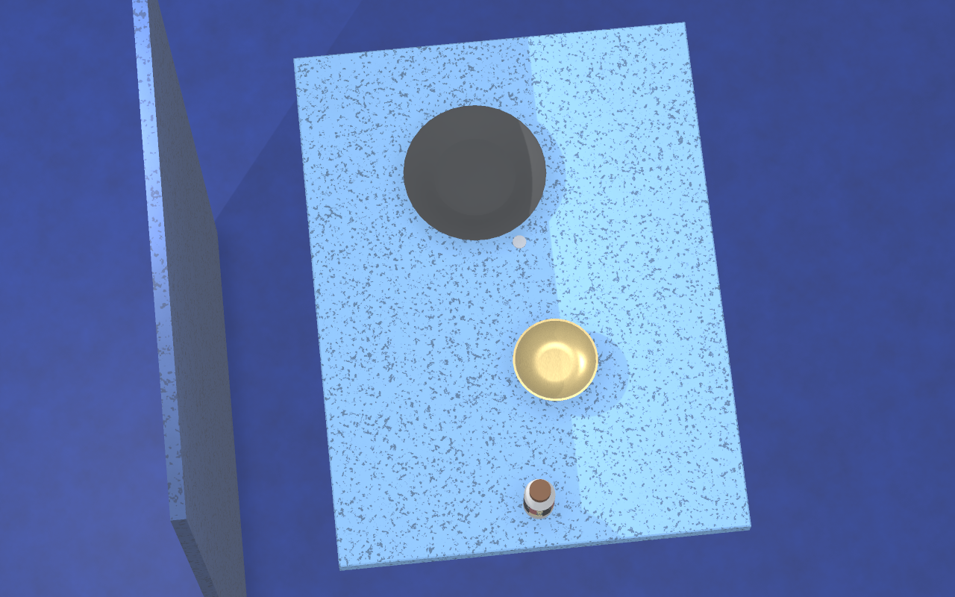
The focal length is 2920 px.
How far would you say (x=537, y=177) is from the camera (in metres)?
4.22

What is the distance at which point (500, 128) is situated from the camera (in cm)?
425.0

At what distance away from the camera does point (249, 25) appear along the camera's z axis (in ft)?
17.00

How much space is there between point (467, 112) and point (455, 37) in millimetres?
947

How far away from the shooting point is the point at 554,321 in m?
4.15

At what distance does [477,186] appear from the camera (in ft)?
13.89

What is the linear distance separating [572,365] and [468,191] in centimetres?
30.1

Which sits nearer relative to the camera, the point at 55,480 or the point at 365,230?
the point at 365,230

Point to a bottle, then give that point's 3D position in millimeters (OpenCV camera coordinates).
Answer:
[539, 498], at (85, 276, 4016)

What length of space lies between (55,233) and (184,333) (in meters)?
1.17

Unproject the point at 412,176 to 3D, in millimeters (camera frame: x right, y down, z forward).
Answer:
(-93, -176, 4223)

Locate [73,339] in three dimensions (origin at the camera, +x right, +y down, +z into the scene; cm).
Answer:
(-69.4, 7.1, 501.2)

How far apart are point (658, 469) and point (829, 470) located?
2.968ft

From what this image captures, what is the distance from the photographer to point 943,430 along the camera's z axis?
4.98 m

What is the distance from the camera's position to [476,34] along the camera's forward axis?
16.990 feet

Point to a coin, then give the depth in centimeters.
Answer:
[519, 242], 421.2 centimeters

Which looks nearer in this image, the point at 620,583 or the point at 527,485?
the point at 527,485

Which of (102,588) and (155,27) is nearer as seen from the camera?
(155,27)

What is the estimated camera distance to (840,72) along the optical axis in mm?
5163
